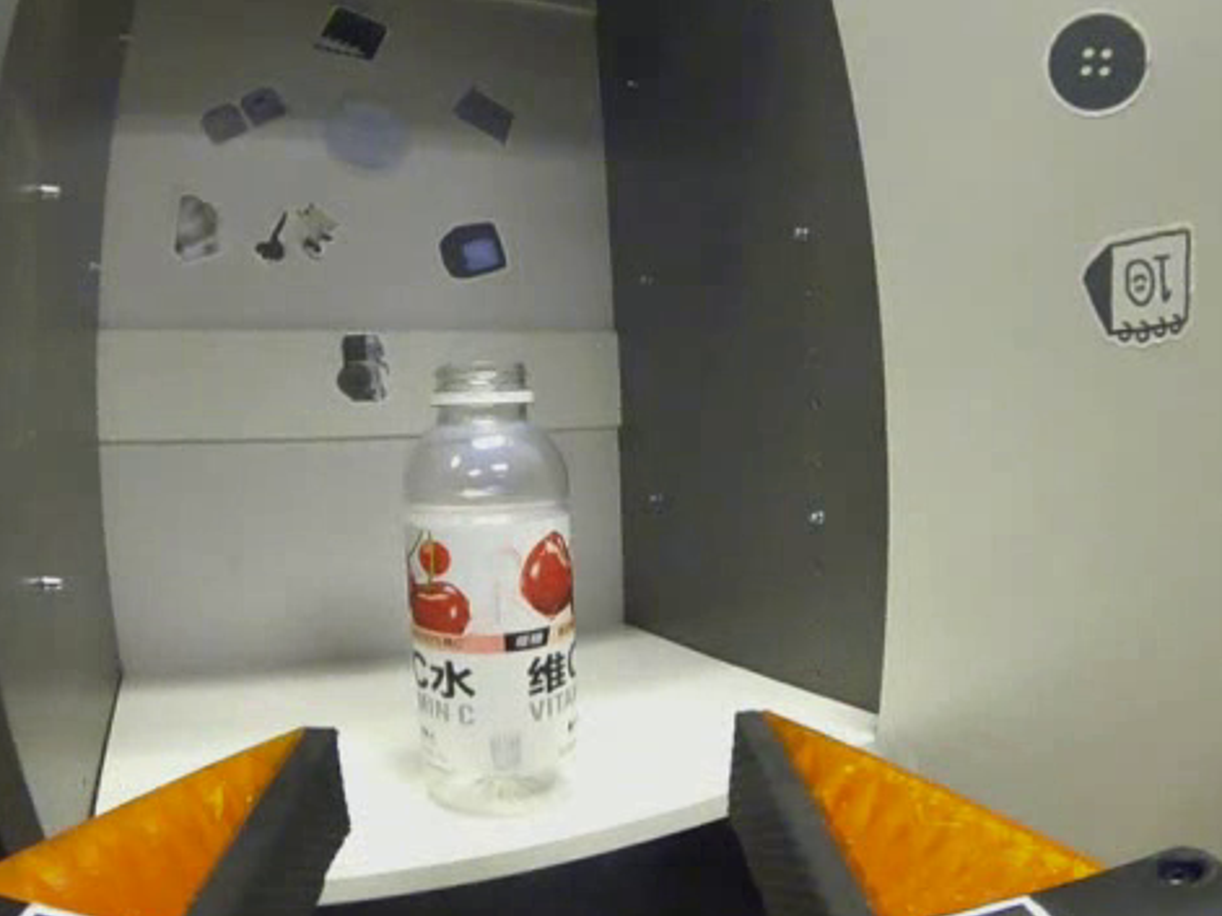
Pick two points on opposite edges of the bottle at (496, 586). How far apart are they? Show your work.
Real size ~ 5.9 cm
Edge pixels: (409, 592), (572, 582)
Size in pixels = sqrt((572 - 409)**2 + (592 - 582)**2) = 163 px
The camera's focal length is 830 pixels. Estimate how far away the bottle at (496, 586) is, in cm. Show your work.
Depth = focal length * real size / size in pixels = 830 * 5.9 / 163 = 30.0 cm
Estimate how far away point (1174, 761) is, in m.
0.191
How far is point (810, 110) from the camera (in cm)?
39.6
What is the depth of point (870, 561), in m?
0.359
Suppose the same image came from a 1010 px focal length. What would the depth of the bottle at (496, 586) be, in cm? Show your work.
Depth = focal length * real size / size in pixels = 1010 * 5.9 / 163 = 36.6 cm
